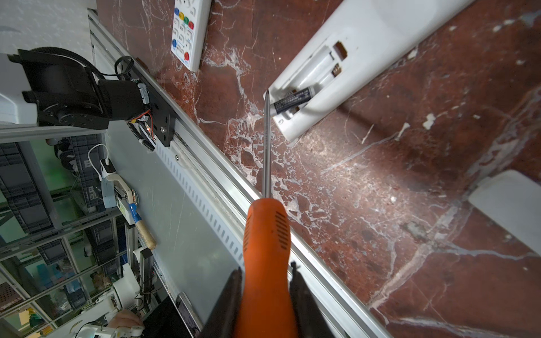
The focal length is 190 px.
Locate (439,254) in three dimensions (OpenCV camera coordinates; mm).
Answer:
(124, 55, 134)

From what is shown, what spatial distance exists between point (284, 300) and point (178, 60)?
313 mm

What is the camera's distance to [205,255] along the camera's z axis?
14.37 inches

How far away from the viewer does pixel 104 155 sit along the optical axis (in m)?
0.68

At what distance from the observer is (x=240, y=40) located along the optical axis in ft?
0.65

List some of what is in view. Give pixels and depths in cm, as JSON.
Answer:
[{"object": "battery", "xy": [294, 99], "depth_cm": 14.8}]

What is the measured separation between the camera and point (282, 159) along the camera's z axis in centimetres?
20.1

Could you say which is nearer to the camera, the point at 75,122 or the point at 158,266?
the point at 75,122

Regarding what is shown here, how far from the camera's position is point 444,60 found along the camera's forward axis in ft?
0.36

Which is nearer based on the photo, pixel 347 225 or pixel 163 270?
pixel 347 225

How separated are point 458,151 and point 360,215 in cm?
7.5

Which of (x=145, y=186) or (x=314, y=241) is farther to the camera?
(x=145, y=186)

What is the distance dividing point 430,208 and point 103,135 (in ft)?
2.73

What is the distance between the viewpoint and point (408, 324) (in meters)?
0.16

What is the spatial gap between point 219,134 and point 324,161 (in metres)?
0.15

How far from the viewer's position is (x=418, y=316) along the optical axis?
153mm

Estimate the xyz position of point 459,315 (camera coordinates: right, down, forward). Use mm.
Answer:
(140, 97, 136)

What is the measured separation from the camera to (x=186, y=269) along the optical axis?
0.45 m
